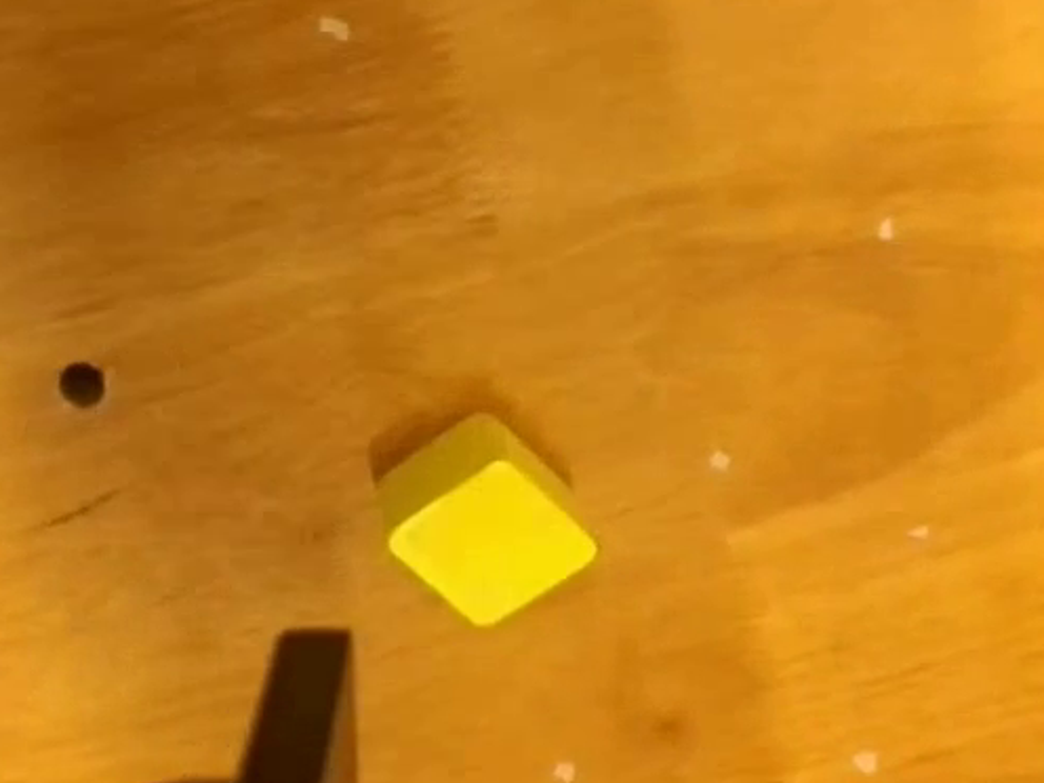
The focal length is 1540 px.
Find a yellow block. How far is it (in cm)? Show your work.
Location: (485, 533)
Edges: (428, 446), (534, 598)
Apparent size = sqrt((534 - 428)^2 + (598 - 446)^2) = 185 px
Actual size ≈ 3.7 cm
Depth = focal length * actual size / apparent size = 1540 * 3.7 / 185 = 30.8 cm
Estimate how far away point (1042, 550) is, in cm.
33.6
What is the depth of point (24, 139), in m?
0.283
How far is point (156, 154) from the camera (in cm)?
28.7
